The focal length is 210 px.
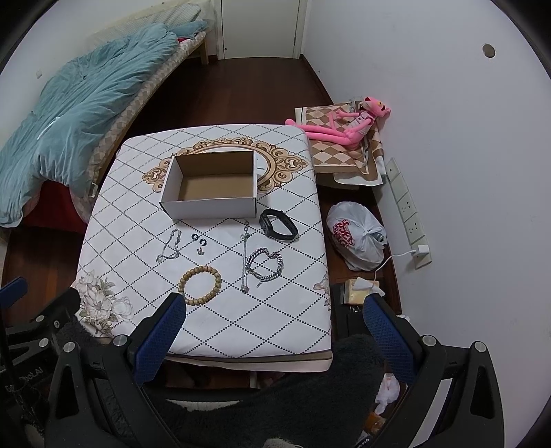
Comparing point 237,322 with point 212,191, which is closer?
point 237,322

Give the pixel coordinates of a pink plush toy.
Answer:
(354,136)

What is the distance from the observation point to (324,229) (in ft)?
3.063

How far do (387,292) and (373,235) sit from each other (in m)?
0.266

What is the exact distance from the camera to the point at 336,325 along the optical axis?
2.390ft

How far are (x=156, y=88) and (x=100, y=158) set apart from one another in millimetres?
570

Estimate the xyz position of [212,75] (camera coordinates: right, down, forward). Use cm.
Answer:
(-60.1, -155.1, 158.4)

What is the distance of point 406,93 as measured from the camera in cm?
54.8

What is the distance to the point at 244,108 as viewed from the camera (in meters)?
1.315

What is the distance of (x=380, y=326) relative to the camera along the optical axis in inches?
3.40

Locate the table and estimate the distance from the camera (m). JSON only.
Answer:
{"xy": [296, 310], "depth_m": 0.357}

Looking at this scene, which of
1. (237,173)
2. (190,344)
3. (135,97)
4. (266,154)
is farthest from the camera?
(135,97)

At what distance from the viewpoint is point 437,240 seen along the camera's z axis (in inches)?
20.88

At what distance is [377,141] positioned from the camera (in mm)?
798

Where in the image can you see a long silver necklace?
(245, 255)

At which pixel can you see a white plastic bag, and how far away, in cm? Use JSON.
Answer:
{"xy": [358, 238], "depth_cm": 72.7}

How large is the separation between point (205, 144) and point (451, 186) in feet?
2.354

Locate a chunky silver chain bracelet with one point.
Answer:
[265, 264]

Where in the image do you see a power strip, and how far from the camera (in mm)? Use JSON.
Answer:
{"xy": [408, 214], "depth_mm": 679}

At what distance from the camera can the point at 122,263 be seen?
0.367m

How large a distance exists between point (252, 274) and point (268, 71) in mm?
2107

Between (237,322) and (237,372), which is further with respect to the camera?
(237,372)

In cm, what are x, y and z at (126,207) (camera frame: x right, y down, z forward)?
(-35.6, -6.4, 42.3)
